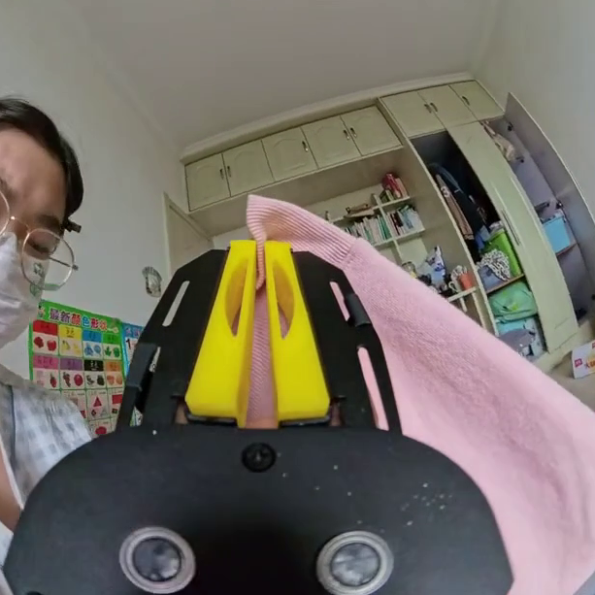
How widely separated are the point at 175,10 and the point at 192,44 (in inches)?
18.97

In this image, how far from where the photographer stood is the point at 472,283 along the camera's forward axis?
2930 millimetres

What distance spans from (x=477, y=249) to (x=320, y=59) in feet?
10.543

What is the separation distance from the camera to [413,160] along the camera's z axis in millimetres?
3295

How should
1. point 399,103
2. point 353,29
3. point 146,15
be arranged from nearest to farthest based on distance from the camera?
point 146,15, point 353,29, point 399,103

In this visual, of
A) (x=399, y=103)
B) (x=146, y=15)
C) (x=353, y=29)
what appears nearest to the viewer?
(x=146, y=15)

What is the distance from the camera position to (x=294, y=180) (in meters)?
3.565

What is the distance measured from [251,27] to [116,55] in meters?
1.614

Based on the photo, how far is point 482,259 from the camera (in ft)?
9.696

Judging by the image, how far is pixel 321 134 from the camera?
3552 millimetres

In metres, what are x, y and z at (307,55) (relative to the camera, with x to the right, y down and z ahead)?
(0.237, -3.044, 2.595)

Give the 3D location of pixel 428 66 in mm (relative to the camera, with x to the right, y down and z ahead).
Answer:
(2248, -3449, 3030)

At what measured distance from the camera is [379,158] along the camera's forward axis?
11.558 ft

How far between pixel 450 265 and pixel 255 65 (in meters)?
3.623

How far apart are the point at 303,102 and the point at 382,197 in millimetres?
1933

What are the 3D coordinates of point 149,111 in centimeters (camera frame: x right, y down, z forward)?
(-196.1, -246.9, 271.4)

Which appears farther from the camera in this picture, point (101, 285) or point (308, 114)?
point (308, 114)

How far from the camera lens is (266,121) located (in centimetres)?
346.6

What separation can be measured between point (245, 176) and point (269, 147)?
0.600 metres

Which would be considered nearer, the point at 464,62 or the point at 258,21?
the point at 258,21

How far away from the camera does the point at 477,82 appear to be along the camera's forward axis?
312.7cm

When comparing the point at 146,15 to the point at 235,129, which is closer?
the point at 146,15

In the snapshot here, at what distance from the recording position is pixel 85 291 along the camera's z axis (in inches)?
64.76
